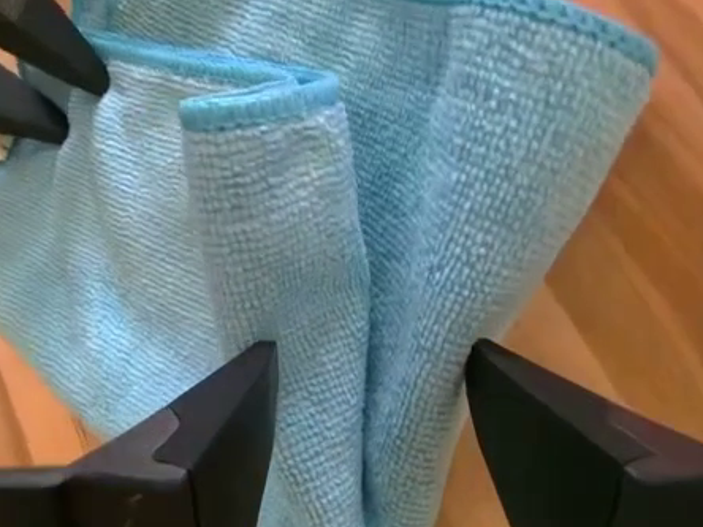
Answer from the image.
Q: How far is pixel (x=326, y=309) from where the picture was taken (mm)? Answer in JSON.
A: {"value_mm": 115}
Q: Report the point-to-point distance between pixel (x=57, y=97) and pixel (x=594, y=462). Use mm. Answer in JSON.
A: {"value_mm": 194}
Q: what is distance of pixel (x=84, y=53) to the camera
Use mm. Answer in JSON.
A: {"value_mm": 160}
Q: Guess how far pixel (x=57, y=97) is from the lens. Use mm. Answer in JSON.
A: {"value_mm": 177}
Q: Give the depth of pixel (x=298, y=19) relative to the camera. Use mm. Answer in JSON.
A: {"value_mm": 141}
Q: Where along the depth axis is pixel (x=596, y=486), counting from the camera (mm)? Answer in JSON.
A: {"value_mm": 64}
Q: What is the depth value of pixel (x=594, y=462) (mm)? Answer in JSON.
A: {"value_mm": 65}
Q: Give me the depth of pixel (x=249, y=380). Use mm. Answer in JSON.
A: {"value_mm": 83}
